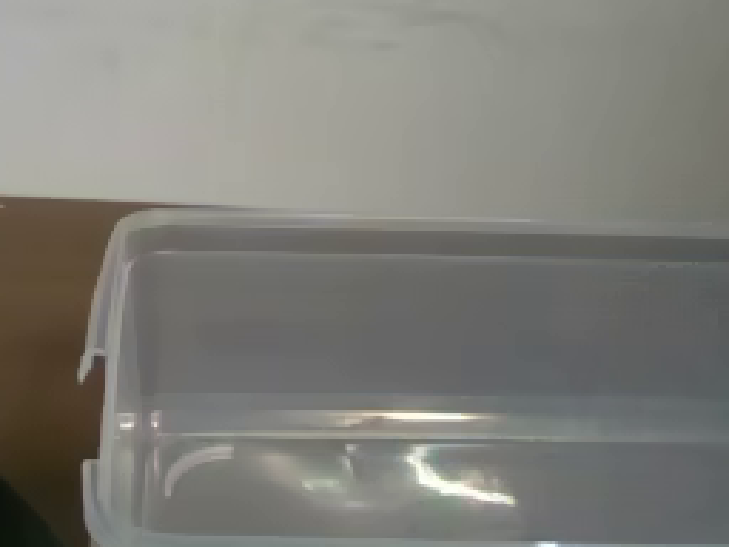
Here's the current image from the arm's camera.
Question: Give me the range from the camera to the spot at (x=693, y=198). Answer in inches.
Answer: The camera is 26.0 in from the spot at (x=693, y=198).

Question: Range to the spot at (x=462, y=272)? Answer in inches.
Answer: Roughly 14.9 in.

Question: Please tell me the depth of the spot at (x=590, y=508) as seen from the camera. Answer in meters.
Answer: Close to 0.391 m.

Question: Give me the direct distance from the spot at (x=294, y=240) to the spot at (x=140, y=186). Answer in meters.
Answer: Estimated: 0.285 m.

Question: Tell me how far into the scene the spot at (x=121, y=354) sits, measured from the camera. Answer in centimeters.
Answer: About 27.7 cm from the camera.

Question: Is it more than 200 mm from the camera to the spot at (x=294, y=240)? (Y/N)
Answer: Y

